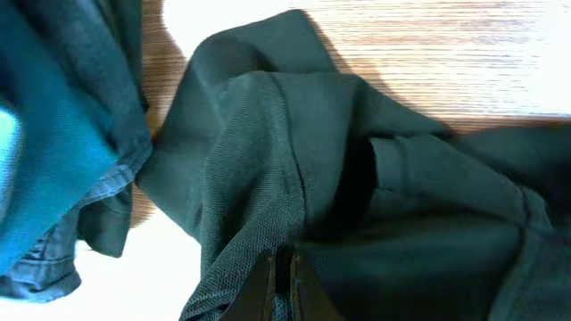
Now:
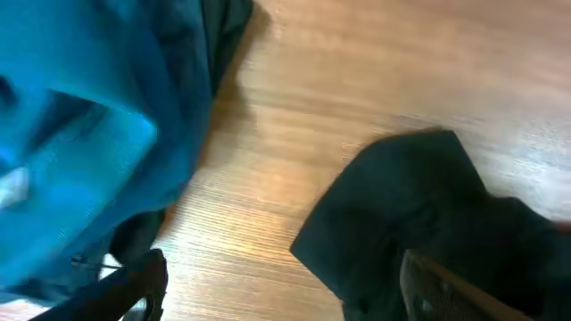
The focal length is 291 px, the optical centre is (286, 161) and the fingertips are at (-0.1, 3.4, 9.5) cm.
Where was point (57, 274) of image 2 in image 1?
[20, 273]
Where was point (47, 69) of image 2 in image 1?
out of view
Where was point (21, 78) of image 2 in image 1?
out of view
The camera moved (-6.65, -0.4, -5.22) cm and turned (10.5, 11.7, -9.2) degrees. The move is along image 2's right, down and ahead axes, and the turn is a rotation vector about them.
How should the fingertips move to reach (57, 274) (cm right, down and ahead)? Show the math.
Match in image 1: (20, 273)
Lens distortion: small
With the camera's turn undone = (20, 273) rotated by (-10.5, -11.7, 9.2) degrees = (-182, 314)
Shift in x = -182 - 57 = -239 px
Pixels from centre = -182 - 286 = -468 px
Depth = (focal length · move right - pixels from centre · move ahead) / shift = (291 · (-6.65) - (-468) · (-5.22)) / (-239) = (-1935.15 - 2442.96) / (-239) = -4378.11 / (-239) = 18.3 cm
Right of the camera ≈ -14.6 cm
Down from the camera ≈ 7.2 cm
From the fingertips = (right, down, depth) - fingertips = (-14.6, 7.2, 18.3) - (-0.1, 3.4, 9.5) = (-14.5, 3.8, 8.8) cm
Would the fingertips close on that exact spot? no
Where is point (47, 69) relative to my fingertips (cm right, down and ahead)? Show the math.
Match in image 1: out of view, so can't triangulate
Depth ≈ 12.3 cm
Right of the camera = (x - centre x) · depth / focal length = (47 - 286) · 12.3 / 291 = -10.1 cm
Down from the camera = (y - centre y) · depth / focal length = (69 - 161) · 12.3 / 291 = -3.9 cm
From the fingertips = (right, down, depth) - fingertips = (-10.1, -3.9, 12.3) - (-0.1, 3.4, 9.5) = (-10.0, -7.3, 2.8) cm
Would the fingertips close on that exact spot? no
